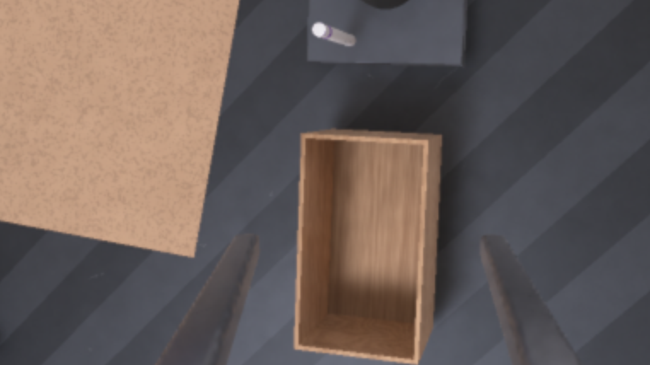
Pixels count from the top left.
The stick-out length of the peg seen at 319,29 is 1.7 in.
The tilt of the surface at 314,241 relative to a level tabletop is 90°.
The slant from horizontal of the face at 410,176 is 0°.
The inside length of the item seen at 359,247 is 3.2 in.
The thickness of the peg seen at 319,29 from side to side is 0.2 in.
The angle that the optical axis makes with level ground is 72°.
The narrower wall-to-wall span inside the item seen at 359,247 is 1.8 in.
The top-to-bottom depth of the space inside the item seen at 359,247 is 1.6 in.
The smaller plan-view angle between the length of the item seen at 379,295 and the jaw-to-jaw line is 88°.
